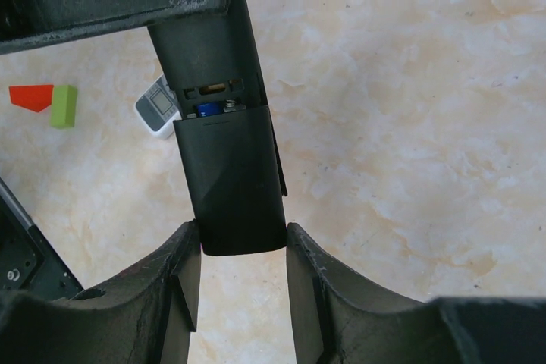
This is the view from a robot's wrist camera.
Q: Ignore everything else; how wide is the red block seen at (x=30, y=98)?
A: 1.2 in.
Q: Let me know the depth of the blue battery seen at (x=208, y=109).
A: 5.0 in.
